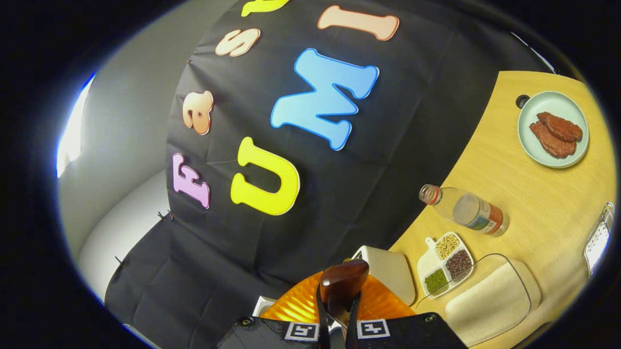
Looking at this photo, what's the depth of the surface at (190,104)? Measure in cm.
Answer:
approximately 78.6 cm
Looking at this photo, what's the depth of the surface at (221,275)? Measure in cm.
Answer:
approximately 89.2 cm
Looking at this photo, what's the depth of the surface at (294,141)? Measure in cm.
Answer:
approximately 69.5 cm
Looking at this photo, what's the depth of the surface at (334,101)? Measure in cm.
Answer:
approximately 59.8 cm
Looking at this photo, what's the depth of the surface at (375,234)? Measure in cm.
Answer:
approximately 72.5 cm
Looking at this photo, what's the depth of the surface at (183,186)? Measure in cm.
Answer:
approximately 96.2 cm
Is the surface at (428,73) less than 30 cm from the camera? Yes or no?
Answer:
no
